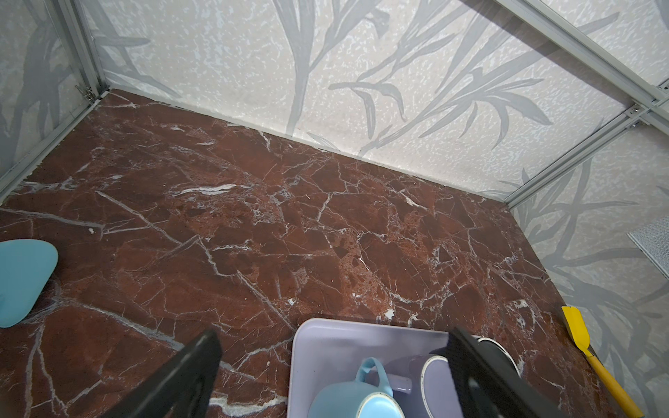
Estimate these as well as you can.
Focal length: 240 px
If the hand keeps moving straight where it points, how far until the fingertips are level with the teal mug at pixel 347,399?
7 cm
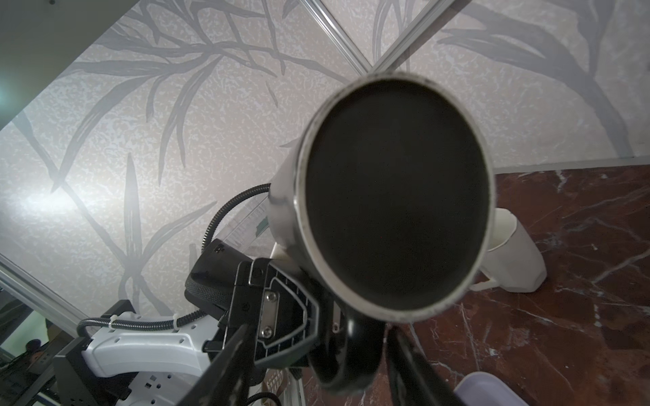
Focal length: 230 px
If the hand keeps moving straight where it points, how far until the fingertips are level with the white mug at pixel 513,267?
19 cm
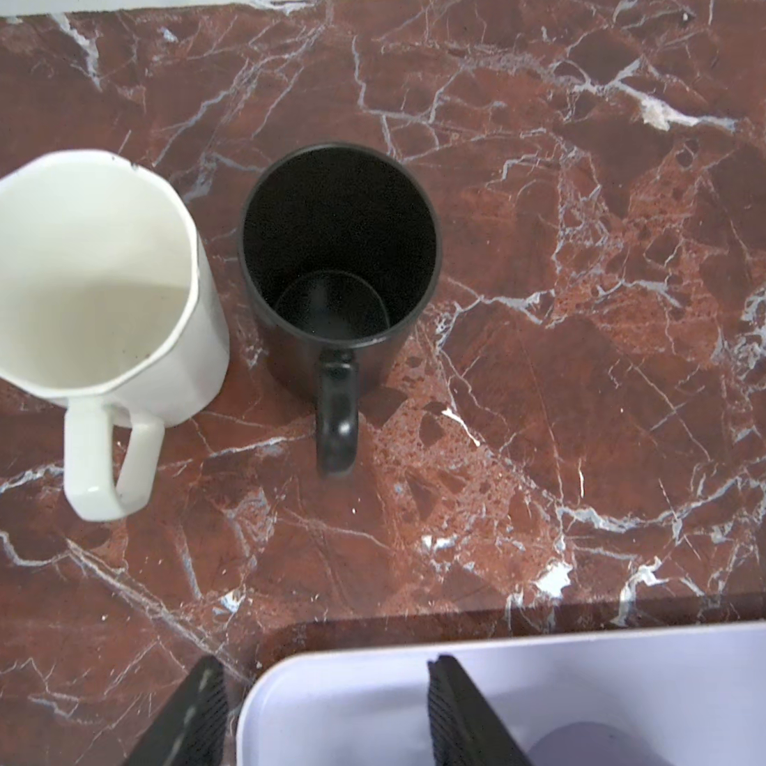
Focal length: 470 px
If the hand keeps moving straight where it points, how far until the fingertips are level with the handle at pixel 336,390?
11 cm
